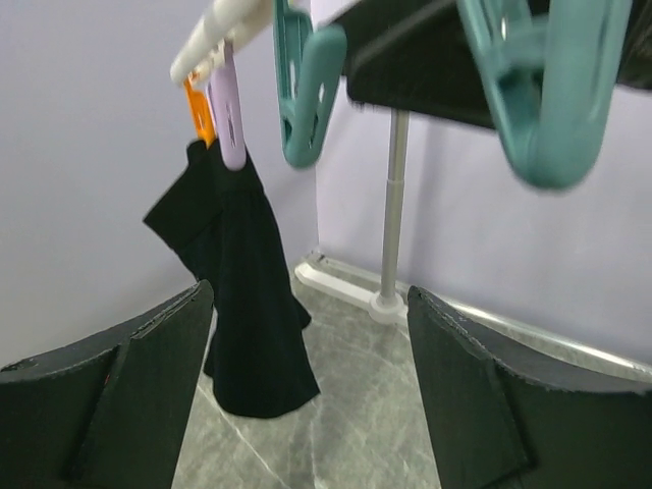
1. What is the separation between the fingertips and the purple clip seen at (230, 112)? A rough figure will do.
approx. 15 centimeters
2. how far is the black cloth seen at (250, 306) off the gripper centerline, left or right? A rough figure will do.
left 5 centimeters
3. How far into the scene is the black cloth seen at (250, 306), counting from the camera? A rough figure will do.
approx. 29 centimeters
